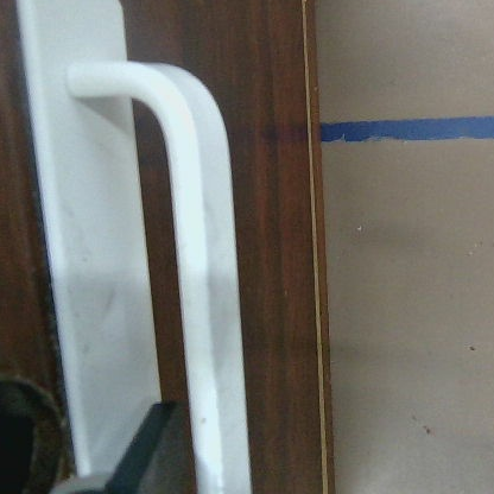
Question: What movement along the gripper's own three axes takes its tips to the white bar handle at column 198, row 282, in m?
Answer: left 0.033 m, then up 0.048 m, then back 0.044 m

